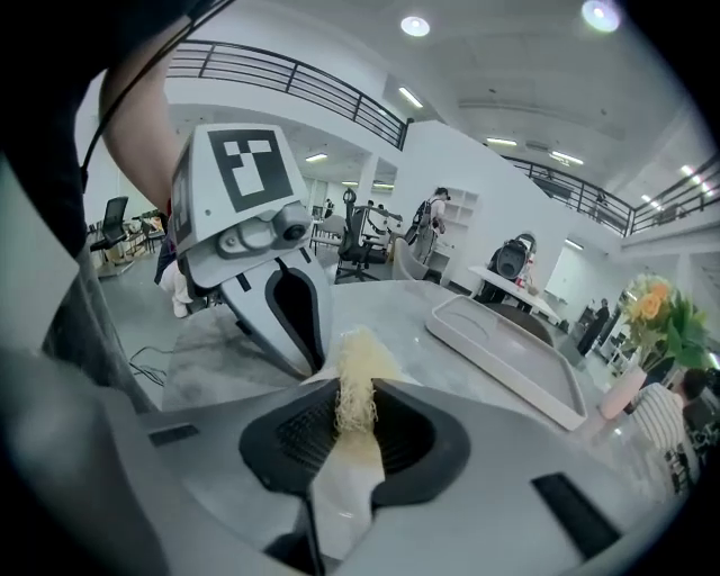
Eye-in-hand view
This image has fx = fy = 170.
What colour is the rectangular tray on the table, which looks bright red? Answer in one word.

White

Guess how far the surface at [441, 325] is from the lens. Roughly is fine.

Approximately 25 centimetres

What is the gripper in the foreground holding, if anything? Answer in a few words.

A pale yellow, stringy-looking item

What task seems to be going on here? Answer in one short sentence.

Two grippers seem to be handling a pale, stringy item over a table.

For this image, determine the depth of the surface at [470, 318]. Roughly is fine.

Approximately 33 centimetres

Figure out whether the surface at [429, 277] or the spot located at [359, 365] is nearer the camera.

The spot located at [359, 365]

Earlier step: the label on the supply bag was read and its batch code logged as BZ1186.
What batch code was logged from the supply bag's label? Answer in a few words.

BZ1186

